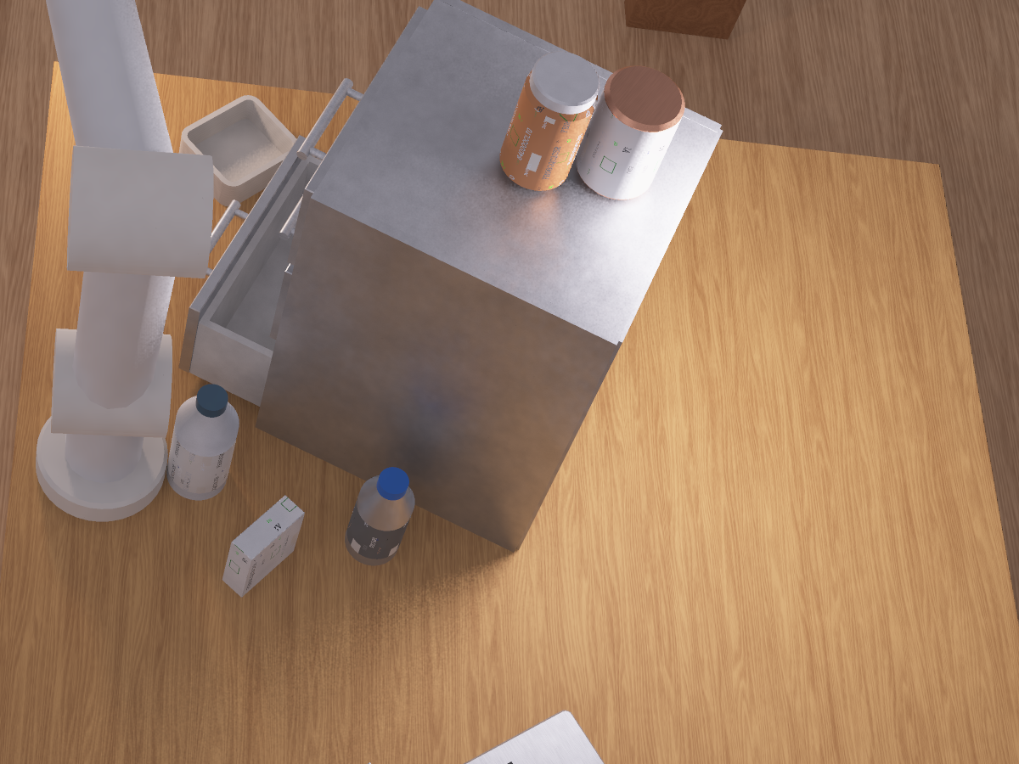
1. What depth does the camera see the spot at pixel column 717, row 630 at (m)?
2.2 meters
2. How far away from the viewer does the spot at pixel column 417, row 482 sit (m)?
2.2 meters
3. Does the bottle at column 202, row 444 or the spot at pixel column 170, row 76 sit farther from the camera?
the spot at pixel column 170, row 76
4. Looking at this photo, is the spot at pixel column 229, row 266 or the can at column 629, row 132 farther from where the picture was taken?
the spot at pixel column 229, row 266
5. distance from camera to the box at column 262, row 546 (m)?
2.0 meters
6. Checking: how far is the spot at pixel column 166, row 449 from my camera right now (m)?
2.1 meters
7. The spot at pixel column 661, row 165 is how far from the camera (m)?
2.0 meters
